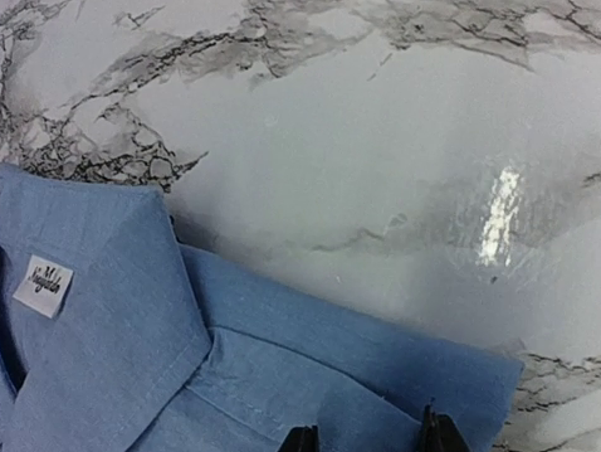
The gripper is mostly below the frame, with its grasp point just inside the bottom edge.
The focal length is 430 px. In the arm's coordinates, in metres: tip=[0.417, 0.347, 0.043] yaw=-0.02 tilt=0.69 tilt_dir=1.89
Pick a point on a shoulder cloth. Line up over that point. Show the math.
Shoulder cloth: at (301, 387)
Where the gripper would land: (366, 436)
Offset right in the image ≈ -0.018 m
Offset up in the image ≈ 0.012 m
Image right, in the arm's axes = (cos(yaw), sin(yaw)) = (cos(-0.02), sin(-0.02)) = (1.000, -0.020)
Image up, in the arm's axes = (-sin(yaw), cos(yaw)) = (0.020, 1.000)
Move = offset right × image right + offset up × image up = -0.018 × (1.000, -0.020) + 0.012 × (0.020, 1.000) = (-0.018, 0.012) m
Goal = tip + move = (0.417, 0.347) + (-0.018, 0.012) = (0.399, 0.359) m
Distance to move = √((-0.018)² + 0.012²) = 0.022 m
Lined up already (within 0.02 m)? 0.022 ≥ 0.02, so no
